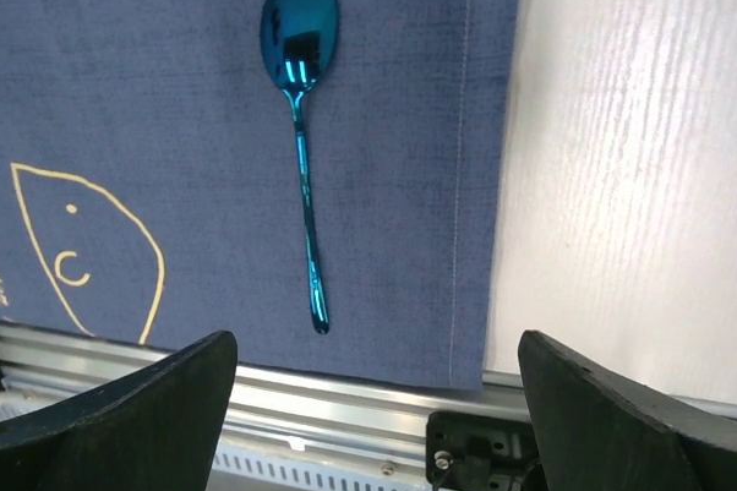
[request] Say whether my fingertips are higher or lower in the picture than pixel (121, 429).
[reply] Higher.
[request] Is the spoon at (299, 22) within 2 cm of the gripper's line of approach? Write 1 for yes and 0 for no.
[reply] 0
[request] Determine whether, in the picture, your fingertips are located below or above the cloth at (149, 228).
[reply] Below.
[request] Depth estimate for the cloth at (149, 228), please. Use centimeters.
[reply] About 31.5 cm.
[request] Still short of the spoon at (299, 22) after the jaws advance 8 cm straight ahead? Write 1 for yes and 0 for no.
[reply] 1
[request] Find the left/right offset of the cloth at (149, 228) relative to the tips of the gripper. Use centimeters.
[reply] Left 15.3 cm.
